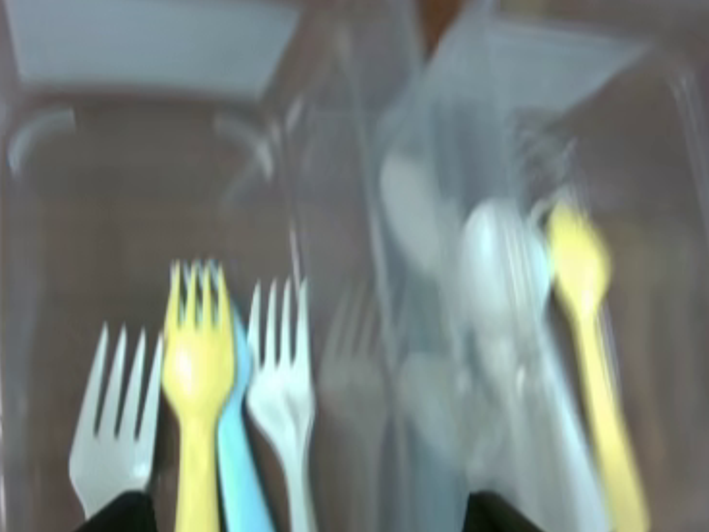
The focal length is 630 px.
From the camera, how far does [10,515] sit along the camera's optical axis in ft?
0.66

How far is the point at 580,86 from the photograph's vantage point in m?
0.29

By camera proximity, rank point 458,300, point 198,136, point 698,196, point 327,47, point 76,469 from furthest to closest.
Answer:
point 698,196 > point 458,300 > point 198,136 > point 327,47 > point 76,469

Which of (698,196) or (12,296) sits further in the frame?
(698,196)

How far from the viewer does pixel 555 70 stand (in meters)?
0.28

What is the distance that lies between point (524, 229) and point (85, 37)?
7.84 inches

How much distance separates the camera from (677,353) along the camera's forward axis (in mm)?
334

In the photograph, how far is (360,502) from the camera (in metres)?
0.25

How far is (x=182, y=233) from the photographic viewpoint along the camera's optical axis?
0.24 m

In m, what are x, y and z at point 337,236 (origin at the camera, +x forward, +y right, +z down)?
(0.269, -0.008, -0.012)

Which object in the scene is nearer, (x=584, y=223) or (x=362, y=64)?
(x=362, y=64)

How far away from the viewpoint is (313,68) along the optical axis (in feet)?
0.80

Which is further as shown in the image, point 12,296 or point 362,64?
point 362,64

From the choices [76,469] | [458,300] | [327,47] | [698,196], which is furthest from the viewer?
[698,196]

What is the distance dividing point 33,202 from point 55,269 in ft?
0.09

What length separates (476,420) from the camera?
0.27 metres

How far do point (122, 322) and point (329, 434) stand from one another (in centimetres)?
9.2

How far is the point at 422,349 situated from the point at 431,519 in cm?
7.1

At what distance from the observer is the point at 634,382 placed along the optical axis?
1.046 feet

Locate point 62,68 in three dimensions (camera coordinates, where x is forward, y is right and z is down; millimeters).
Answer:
(222, -105, -71)

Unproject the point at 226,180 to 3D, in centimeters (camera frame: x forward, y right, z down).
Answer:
(25.7, -5.2, -3.5)

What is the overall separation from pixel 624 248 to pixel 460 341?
12.0cm

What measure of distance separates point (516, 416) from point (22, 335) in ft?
0.67
